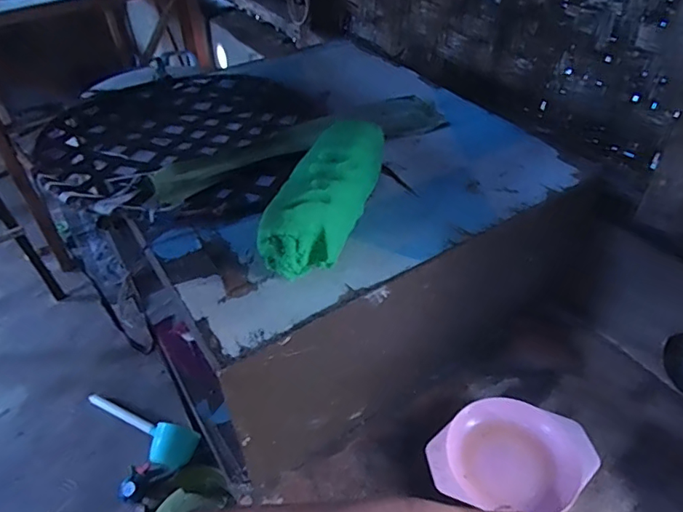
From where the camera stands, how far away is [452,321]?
0.628m

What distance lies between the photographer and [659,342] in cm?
67.8

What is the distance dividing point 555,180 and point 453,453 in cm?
34.9

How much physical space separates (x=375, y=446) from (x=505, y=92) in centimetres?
69.8

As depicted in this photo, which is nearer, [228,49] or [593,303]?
[593,303]

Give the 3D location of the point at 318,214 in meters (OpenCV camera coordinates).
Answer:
(-0.021, -0.038, 0.464)

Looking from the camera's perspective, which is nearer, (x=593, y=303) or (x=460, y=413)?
(x=460, y=413)

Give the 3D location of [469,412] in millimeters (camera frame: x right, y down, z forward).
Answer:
(157, 191, 614)

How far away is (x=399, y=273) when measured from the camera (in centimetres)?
50.0

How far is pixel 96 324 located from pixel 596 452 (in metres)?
1.551

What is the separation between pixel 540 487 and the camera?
56.2 centimetres

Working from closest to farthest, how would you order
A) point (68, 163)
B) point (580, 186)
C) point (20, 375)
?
point (580, 186), point (68, 163), point (20, 375)

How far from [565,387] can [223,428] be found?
452mm

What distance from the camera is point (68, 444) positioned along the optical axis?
1458 mm

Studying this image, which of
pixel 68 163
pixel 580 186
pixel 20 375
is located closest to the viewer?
pixel 580 186

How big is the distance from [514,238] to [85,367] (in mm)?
1476

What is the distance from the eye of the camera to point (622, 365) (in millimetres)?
698

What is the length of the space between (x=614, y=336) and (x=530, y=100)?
17.76 inches

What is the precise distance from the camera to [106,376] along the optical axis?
1.584m

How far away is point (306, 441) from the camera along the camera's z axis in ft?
1.924

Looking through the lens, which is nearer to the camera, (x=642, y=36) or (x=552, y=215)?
(x=552, y=215)

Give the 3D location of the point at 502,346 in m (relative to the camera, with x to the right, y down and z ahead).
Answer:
(0.230, 0.129, 0.714)

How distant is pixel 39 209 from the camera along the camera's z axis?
189.0cm
